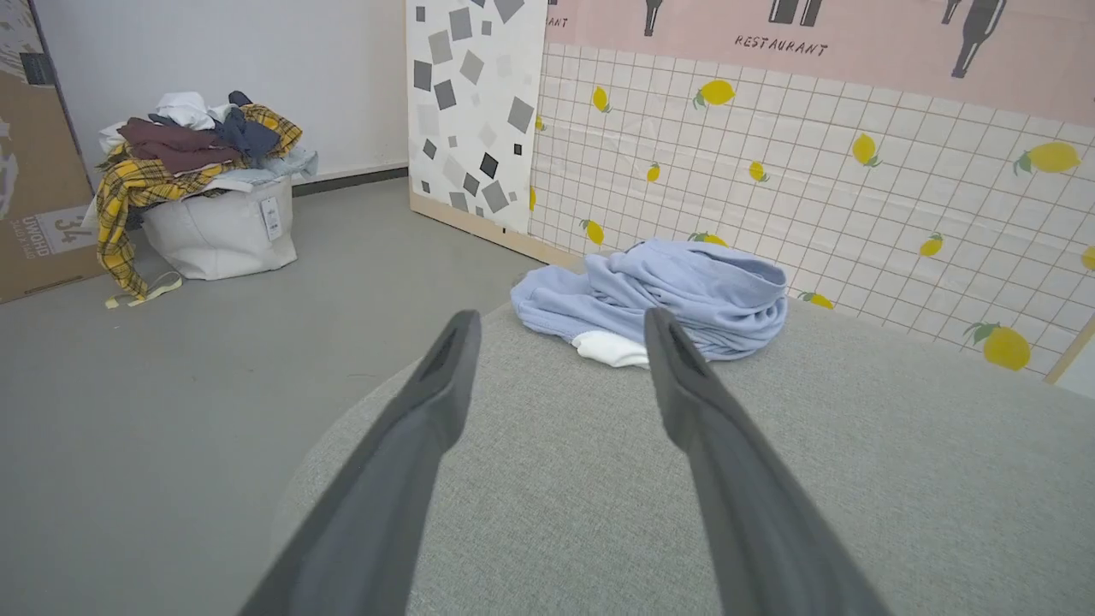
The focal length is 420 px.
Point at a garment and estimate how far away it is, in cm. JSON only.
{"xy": [684, 292], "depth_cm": 35.1}
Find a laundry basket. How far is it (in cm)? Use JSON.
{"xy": [217, 235], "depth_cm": 106.8}
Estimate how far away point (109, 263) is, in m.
0.960
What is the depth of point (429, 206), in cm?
155.5
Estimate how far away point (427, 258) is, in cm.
132.8
